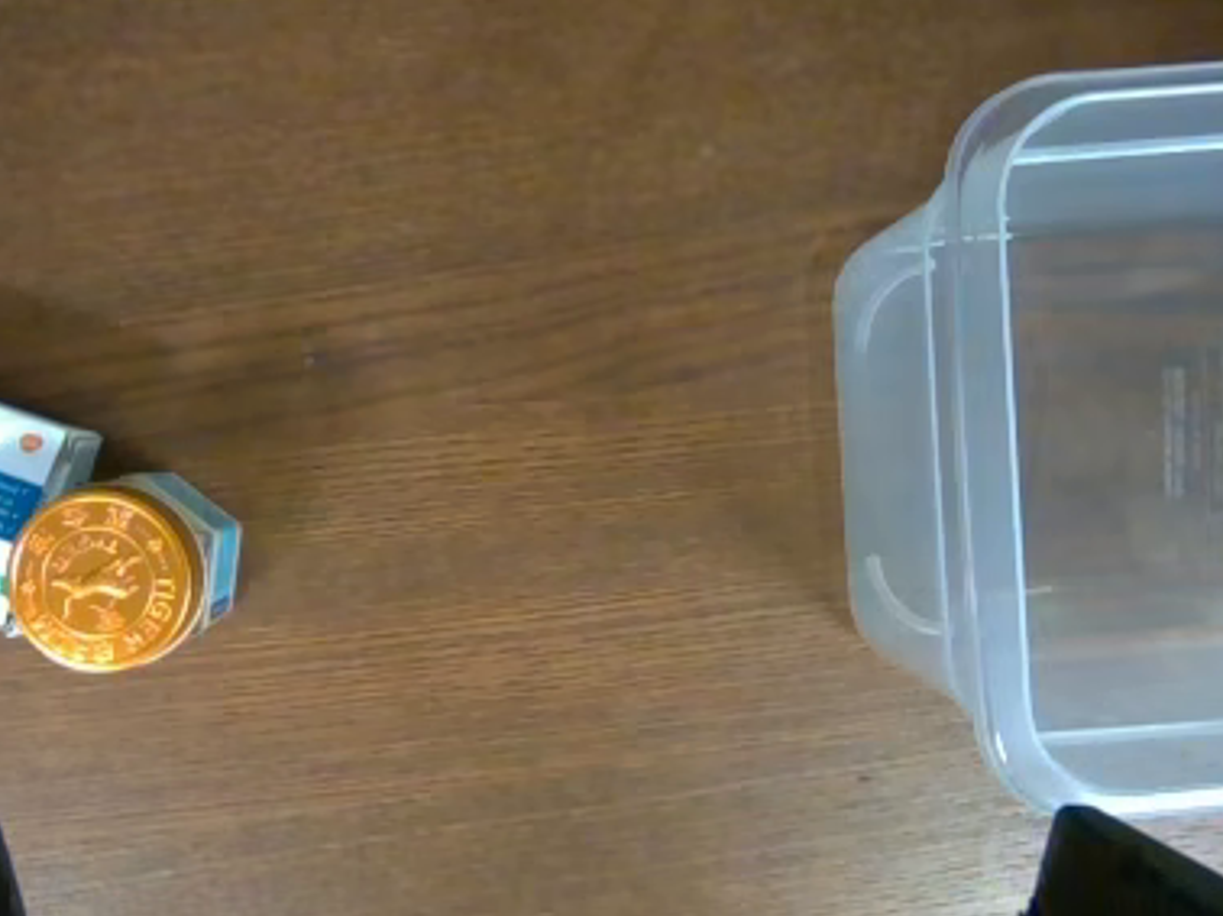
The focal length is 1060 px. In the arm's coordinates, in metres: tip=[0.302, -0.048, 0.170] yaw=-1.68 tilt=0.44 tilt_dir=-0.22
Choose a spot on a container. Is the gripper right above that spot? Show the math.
Container: pixel (1205, 318)
Where the gripper would land: (498, 616)
Gap right in the image ≈ 0.193 m
Gap up in the image ≈ 0.082 m
Image right, in the arm's axes = (cos(yaw), sin(yaw)) = (cos(-1.68), sin(-1.68)) = (-0.109, -0.994)
Image up, in the arm's axes = (-sin(yaw), cos(yaw)) = (0.994, -0.109)
Move = gap right × image right + gap up × image up = 0.193 × (-0.109, -0.994) + 0.082 × (0.994, -0.109) = (0.060, -0.201) m
Target = tip + move = (0.302, -0.048) + (0.060, -0.201) = (0.362, -0.249) m
Length of the move = √(0.060² + (-0.201)²) = 0.210 m
Lined up (within 0.02 m)? 0.210 ≥ 0.02, so no
